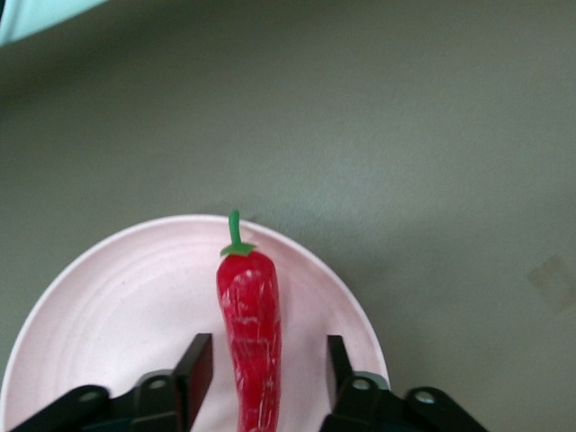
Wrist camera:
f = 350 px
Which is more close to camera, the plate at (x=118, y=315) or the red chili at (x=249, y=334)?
The red chili is the nearer one.

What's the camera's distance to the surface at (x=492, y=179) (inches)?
Approximately 8.1 in.

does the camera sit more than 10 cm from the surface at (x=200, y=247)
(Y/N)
Y

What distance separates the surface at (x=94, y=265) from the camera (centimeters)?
The camera is 19.1 cm from the surface at (x=94, y=265).

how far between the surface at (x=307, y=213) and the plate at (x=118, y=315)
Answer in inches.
They're about 4.9 in apart.

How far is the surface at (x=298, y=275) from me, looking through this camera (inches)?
I'd say 7.6 in.

